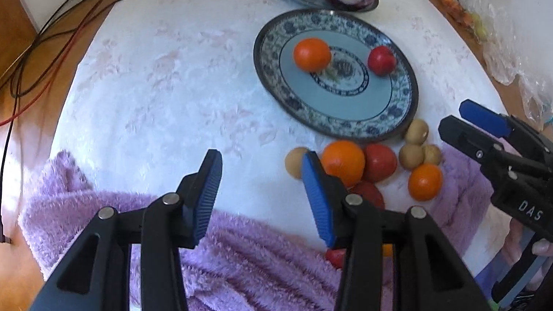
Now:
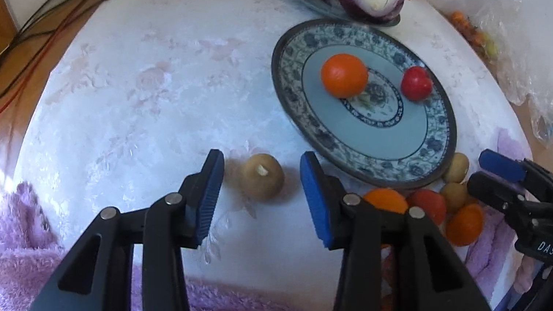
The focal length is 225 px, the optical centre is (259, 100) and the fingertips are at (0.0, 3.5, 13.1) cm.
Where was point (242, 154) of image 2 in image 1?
[232, 115]
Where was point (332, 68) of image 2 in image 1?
[300, 49]
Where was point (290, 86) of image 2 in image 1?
[269, 64]
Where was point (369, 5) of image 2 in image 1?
out of view
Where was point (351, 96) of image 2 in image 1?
[319, 70]
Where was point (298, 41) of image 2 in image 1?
[278, 29]
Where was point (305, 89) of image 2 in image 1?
[281, 66]
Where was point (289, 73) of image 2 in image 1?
[269, 54]
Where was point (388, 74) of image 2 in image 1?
[357, 53]
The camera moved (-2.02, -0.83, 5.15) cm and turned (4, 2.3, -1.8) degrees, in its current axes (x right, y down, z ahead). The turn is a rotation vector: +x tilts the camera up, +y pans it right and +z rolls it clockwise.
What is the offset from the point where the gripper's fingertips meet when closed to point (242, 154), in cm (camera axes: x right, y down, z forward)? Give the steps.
In image 1: (232, 115)
Lens distortion: small
With the camera's turn undone = (232, 115) rotated by (-4, -2.3, 1.8) degrees = (222, 130)
Disparity in y = 130 − 154 = -24 px
Pixels from centre = 130 − 100 = 30 px
Depth = (focal length × move down − pixels from centre × move ahead) / disparity = (225 × (-0.83) − 30 × 5.15) / (-24) = (-186.75 − 154.5) / (-24) = -341.25 / (-24) = 14.2 cm
Right of the camera = (x − centre x) × depth / focal length = (242 − 259) × 14.2 / 225 = -1.1 cm
Down from the camera = (y − centre y) × depth / focal length = (154 − 100) × 14.2 / 225 = 3.4 cm
From the fingertips = (right, down, depth) − fingertips = (-1.1, 3.4, 14.2) − (0.0, 3.5, 13.1) = (-1.1, -0.1, 1.1) cm
Between the fingers? maybe
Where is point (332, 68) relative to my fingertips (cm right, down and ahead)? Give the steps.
In image 1: (300, 49)
Lens distortion: small
With the camera's turn undone = (300, 49) rotated by (-4, -2.3, 1.8) degrees = (292, 67)
Disparity in x = 292 − 332 = -40 px
Pixels from centre = 292 − 259 = 33 px
Depth = (focal length × move right − pixels from centre × move ahead) / disparity = (225 × (-2.02) − 33 × 5.15) / (-40) = (-454.5 − 169.95) / (-40) = -624.45 / (-40) = 15.6 cm
Right of the camera ≈ 5.3 cm
Down from the camera ≈ -2.3 cm
From the fingertips = (right, down, depth) − fingertips = (5.3, -2.3, 15.6) − (0.0, 3.5, 13.1) = (5.3, -5.8, 2.5) cm
Between the fingers? no
